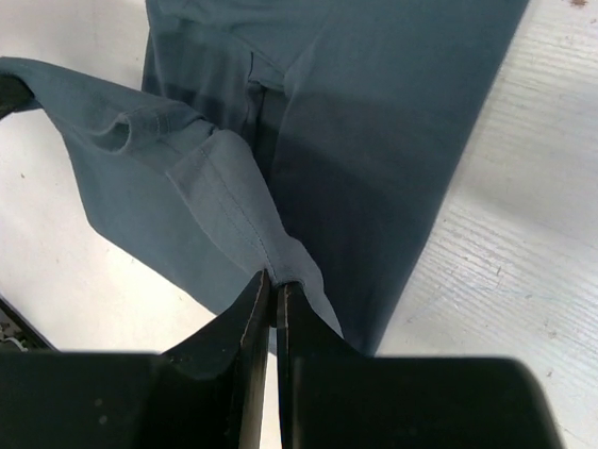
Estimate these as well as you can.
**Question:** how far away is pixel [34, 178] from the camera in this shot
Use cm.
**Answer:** 46.0 cm

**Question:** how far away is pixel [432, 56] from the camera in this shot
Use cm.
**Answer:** 20.9 cm

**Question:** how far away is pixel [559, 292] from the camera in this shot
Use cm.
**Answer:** 20.8 cm

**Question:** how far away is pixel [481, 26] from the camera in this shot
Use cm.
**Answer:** 19.6 cm

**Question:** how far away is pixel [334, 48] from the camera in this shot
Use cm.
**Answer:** 23.2 cm

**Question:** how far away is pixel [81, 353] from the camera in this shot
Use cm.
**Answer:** 3.3 cm

